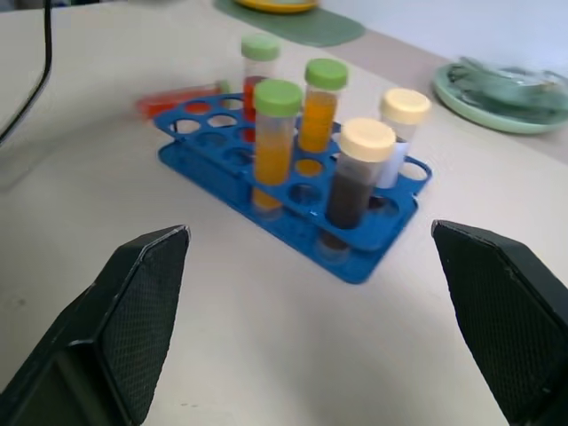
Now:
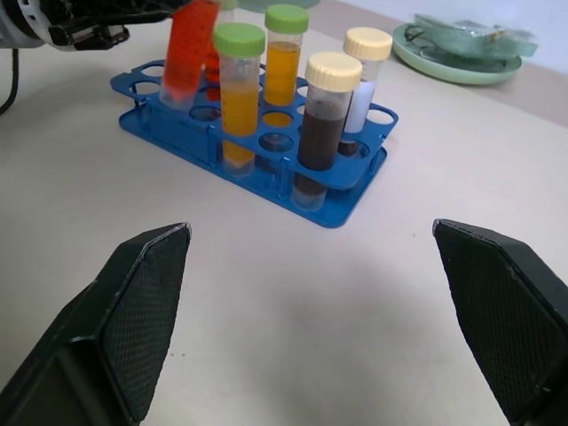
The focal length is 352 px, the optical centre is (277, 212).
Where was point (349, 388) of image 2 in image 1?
out of view
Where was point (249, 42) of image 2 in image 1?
[286, 103]
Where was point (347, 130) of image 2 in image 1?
[378, 186]
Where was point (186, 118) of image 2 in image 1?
[220, 161]
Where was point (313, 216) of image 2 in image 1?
[335, 270]
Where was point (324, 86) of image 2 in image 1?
[354, 155]
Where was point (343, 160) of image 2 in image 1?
[370, 218]
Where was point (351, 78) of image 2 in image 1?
[382, 149]
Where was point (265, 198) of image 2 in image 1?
[289, 246]
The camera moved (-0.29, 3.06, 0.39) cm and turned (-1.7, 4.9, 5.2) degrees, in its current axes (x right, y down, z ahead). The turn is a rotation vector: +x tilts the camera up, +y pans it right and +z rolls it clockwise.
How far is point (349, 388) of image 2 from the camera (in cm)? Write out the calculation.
Same point in image 1: out of view, so can't triangulate
Estimated depth ≈ 18.8 cm
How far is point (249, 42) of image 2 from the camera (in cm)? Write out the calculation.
Same point in image 1: (286, 103)
Lens distortion: small
Without the rotation = (286, 103) rotated by (1.7, -4.9, -5.2) degrees = (245, 92)
Parallax in y = 92 − 42 = 50 px
Pixels from centre = 92 − 212 = -120 px
Depth = (focal length × move down − pixels from centre × move ahead) / parallax = (352 × 3.06 − (-120) × 0.39) / 50 = (1077.12 − (-46.8)) / 50 = 1123.92 / 50 = 22.5 cm
